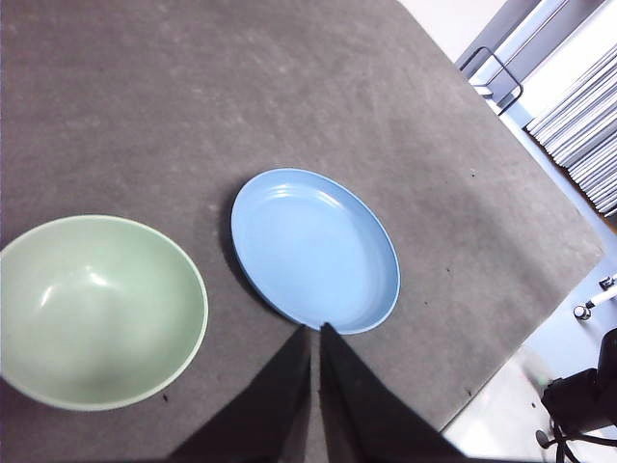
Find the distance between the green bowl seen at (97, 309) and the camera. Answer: 33.7 cm from the camera.
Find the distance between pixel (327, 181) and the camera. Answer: 52.5 cm from the camera.
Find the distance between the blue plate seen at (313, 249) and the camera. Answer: 47.2 cm from the camera.
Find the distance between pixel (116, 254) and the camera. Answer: 34.4 cm from the camera.
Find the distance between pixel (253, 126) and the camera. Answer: 54.3 cm from the camera.
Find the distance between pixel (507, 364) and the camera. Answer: 53.2 cm from the camera.
